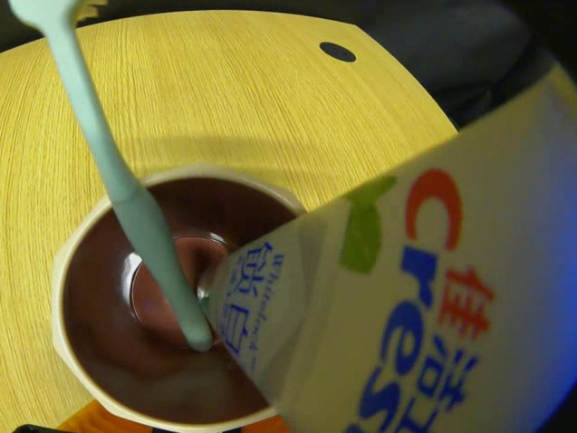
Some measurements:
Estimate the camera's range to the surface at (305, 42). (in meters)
About 0.317 m from the camera.
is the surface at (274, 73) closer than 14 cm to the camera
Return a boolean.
False
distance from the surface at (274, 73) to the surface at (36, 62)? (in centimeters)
Close to 26.9 cm.
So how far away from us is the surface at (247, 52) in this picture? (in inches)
Around 10.9 in.
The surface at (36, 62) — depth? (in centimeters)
The camera is 18.8 cm from the surface at (36, 62).
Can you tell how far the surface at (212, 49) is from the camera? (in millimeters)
Its depth is about 264 mm.
